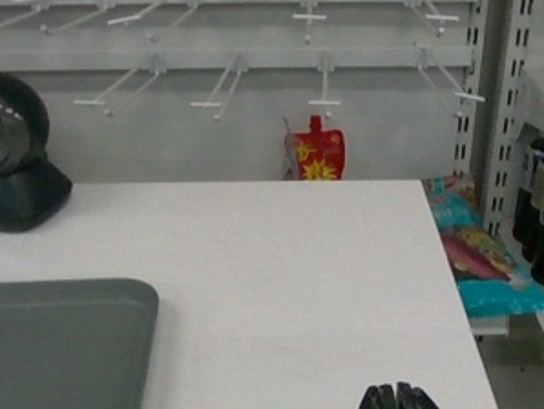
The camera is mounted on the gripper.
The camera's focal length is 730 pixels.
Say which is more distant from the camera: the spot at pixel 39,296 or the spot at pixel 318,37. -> spot at pixel 318,37
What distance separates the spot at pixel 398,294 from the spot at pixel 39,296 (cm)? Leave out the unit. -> 27.6
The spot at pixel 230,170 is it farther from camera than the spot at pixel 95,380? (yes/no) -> yes
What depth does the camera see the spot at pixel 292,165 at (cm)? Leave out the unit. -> 118.3
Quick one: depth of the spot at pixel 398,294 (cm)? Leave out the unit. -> 57.1
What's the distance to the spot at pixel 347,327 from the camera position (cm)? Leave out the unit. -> 53.5
